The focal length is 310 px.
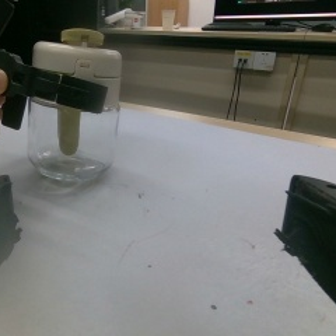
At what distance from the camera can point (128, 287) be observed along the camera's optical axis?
0.600 feet

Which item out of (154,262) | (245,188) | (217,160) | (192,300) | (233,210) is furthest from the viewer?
(217,160)

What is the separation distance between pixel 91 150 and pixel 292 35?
51.54 inches

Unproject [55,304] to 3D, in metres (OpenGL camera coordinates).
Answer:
(-0.064, -0.078, -0.166)

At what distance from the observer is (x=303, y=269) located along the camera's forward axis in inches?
8.27

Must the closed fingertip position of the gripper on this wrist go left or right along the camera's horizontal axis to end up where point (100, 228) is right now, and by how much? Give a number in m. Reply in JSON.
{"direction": "left", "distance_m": 0.044}

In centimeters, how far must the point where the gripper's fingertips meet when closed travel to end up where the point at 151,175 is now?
19.9

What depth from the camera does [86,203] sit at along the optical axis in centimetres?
25.9

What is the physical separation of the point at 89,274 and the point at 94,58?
16.9 cm

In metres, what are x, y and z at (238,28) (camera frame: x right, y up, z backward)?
(0.317, 0.638, -1.451)

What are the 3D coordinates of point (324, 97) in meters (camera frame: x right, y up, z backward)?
(0.661, 0.305, -1.420)

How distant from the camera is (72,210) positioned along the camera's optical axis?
247mm

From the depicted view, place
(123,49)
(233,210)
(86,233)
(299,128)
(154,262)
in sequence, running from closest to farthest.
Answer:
(154,262) < (86,233) < (233,210) < (299,128) < (123,49)

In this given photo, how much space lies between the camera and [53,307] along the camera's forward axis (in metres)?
0.164

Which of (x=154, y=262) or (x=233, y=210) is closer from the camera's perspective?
(x=154, y=262)

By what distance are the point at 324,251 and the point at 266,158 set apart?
0.950ft

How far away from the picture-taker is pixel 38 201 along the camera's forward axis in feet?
0.840

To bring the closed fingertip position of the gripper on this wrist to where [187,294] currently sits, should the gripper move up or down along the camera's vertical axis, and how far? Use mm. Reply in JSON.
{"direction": "down", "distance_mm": 68}

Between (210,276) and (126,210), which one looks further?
(126,210)

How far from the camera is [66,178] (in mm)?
273

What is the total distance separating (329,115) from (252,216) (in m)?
1.357

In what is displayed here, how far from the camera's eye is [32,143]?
0.260 meters

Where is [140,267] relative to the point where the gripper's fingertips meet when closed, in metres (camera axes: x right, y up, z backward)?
(-0.009, -0.059, -0.085)

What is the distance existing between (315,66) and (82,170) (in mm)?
1381

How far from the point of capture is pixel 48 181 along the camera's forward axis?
0.946 ft

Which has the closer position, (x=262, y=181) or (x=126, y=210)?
(x=126, y=210)

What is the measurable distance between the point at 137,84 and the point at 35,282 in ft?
5.307
